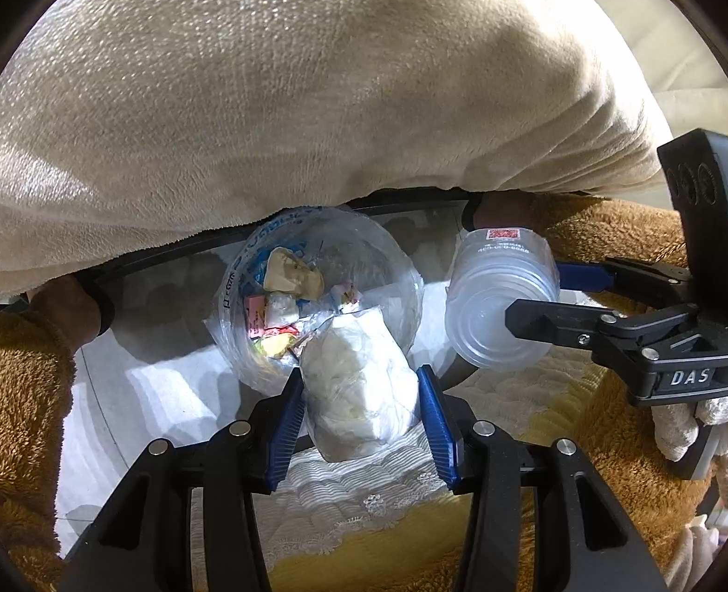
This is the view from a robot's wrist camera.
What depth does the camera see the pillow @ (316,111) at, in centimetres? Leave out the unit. 6.9
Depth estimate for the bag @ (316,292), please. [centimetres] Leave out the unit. 44.1
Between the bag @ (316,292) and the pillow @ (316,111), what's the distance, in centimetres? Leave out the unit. 38.0
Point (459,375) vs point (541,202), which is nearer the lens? point (541,202)
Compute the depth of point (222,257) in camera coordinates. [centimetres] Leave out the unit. 40.8
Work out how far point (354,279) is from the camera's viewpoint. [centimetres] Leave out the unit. 46.7
